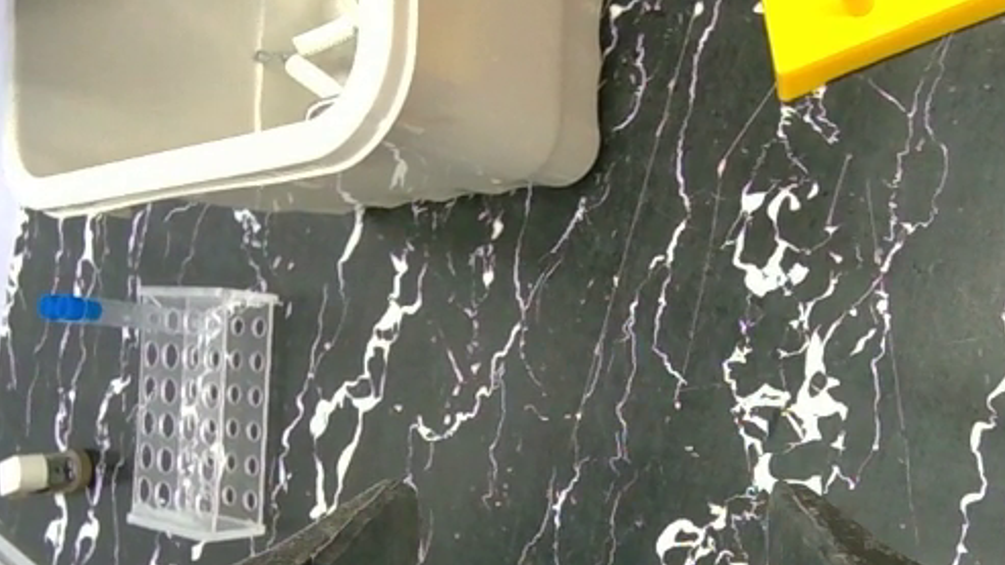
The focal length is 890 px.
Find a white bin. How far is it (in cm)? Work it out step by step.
Pixel: (153, 117)
Edges: (15, 56), (600, 56)
Apparent size = 600 - 15 = 585 px
Actual size ≈ 22.7 cm
Distance from the camera = focal length · actual size / apparent size = 890 · 22.7 / 585 = 34.5 cm
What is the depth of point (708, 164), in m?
0.347
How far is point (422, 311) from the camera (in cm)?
42.4
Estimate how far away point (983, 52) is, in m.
0.294
